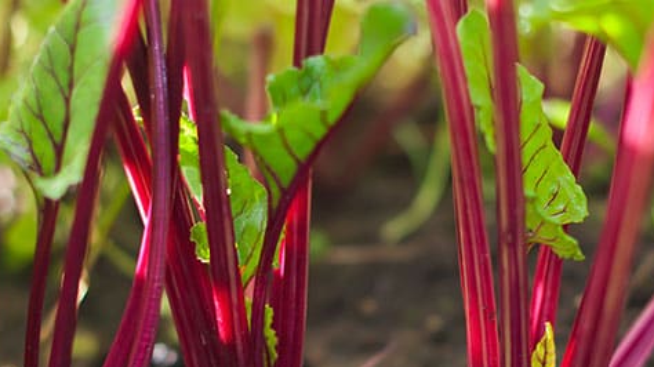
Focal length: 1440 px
> Work out how far the sunlit leaf located at (536, 144) is from the camera's viewpoint. Measure in cm. Answer in a sentence.
I'd say 52.4 cm.
> Estimate the camera's range to the point at (534, 124). Measure in cm. Tell me briefly.
52.1 cm or so.
> what's the real distance the point at (534, 124) to the sunlit leaf located at (536, 144)
Measure in cm. Answer in a sentence.
I get 0.7 cm.
> In this picture, how far from the camera is the point at (133, 341), in cm? Answer in a sentence.
The point at (133, 341) sits about 55.6 cm away.
